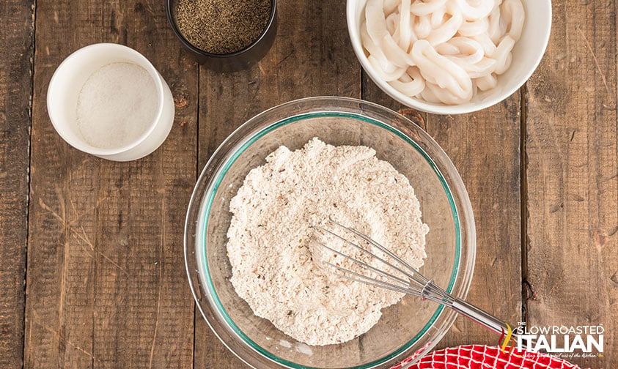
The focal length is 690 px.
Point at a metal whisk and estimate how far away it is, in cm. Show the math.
Position in the image: (407, 280)
Edges: (314, 227), (510, 332)
Size in pixels = sqrt((510 - 314)^2 + (332 - 227)^2) = 222 px
Physical size ≈ 17.4 cm
Distance from the camera = focal length * physical size / size in pixels = 690 * 17.4 / 222 = 54.1 cm
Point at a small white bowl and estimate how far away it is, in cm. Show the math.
Position in the image: (73, 86)
Edges: (54, 72), (166, 135)
Size in pixels = sqrt((166 - 54)^2 + (135 - 72)^2) = 129 px
Physical size ≈ 10.4 cm
Distance from the camera = focal length * physical size / size in pixels = 690 * 10.4 / 129 = 55.6 cm
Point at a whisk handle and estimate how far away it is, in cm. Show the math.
Position in the image: (479, 316)
Edges: (453, 302), (508, 330)
Size in pixels = sqrt((508 - 453)^2 + (330 - 302)^2) = 62 px
Physical size ≈ 4.4 cm
Distance from the camera = focal length * physical size / size in pixels = 690 * 4.4 / 62 = 49.0 cm
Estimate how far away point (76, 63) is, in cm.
56.2
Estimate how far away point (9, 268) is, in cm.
60.8
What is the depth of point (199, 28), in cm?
56.5
